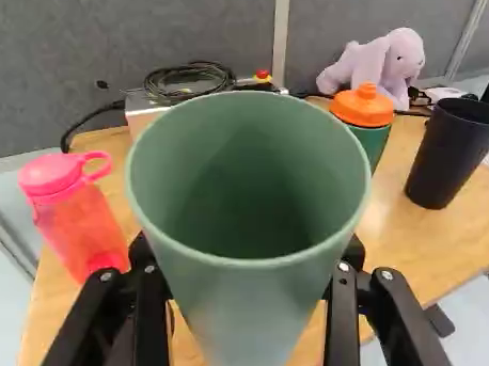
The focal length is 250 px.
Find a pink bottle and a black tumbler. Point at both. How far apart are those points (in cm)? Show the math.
Pink bottle: pixel (72, 212), depth ≈ 25.5 cm
Black tumbler: pixel (463, 127), depth ≈ 34.3 cm
Difference in the image plane ≈ 48.1 cm
Depth difference = 34.3 - 25.5 = 8.8 cm
Total distance = √(difference in the image plane² + depth difference²) = √(48.1² + 8.8²) = 48.9 cm
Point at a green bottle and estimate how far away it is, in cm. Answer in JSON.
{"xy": [361, 108], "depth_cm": 28.3}
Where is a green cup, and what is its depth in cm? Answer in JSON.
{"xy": [247, 183], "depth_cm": 14.2}
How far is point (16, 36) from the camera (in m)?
0.517
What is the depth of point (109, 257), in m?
0.305
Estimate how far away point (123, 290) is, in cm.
11.6
